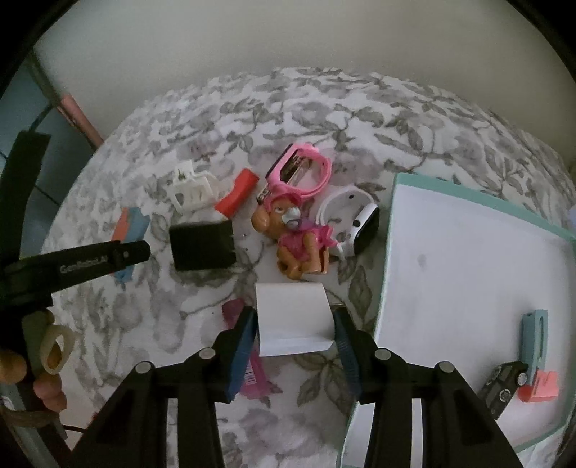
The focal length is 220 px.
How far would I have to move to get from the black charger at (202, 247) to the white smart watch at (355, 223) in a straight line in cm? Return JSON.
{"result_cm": 12.1}
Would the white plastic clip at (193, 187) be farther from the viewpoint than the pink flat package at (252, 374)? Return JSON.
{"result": true}
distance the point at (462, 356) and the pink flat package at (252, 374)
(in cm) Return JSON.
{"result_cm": 16.6}
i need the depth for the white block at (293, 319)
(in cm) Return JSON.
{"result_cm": 11.3}
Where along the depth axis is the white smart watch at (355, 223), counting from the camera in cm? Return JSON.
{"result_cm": 15.1}
